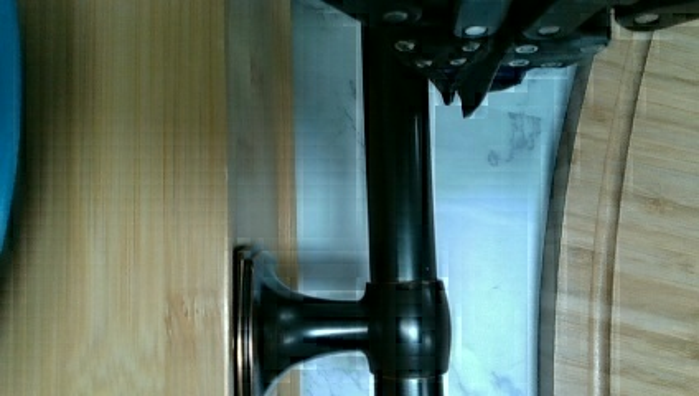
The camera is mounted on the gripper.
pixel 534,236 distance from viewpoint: 256 mm.
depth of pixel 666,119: 256 mm.
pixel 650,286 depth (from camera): 253 mm.
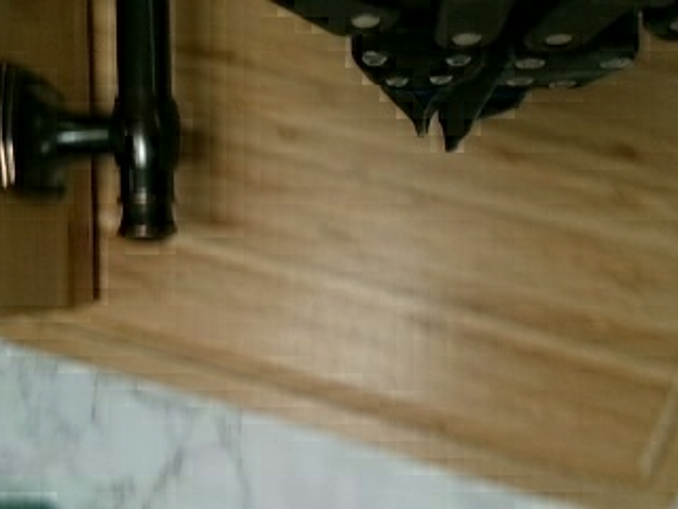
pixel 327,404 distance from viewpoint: 334 mm.
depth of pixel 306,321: 334 mm.
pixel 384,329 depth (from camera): 331 mm.
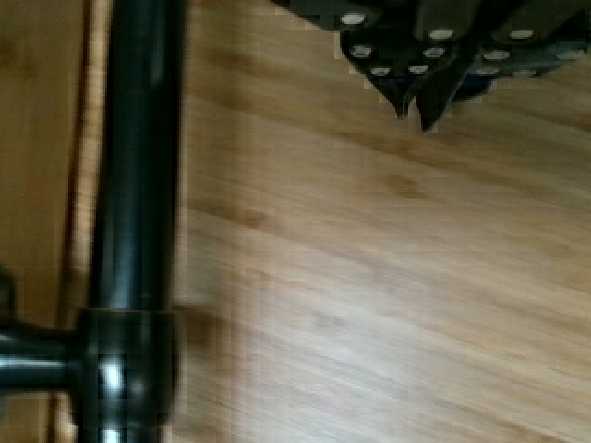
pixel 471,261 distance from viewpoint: 210 mm.
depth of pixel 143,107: 156 mm.
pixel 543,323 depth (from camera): 204 mm.
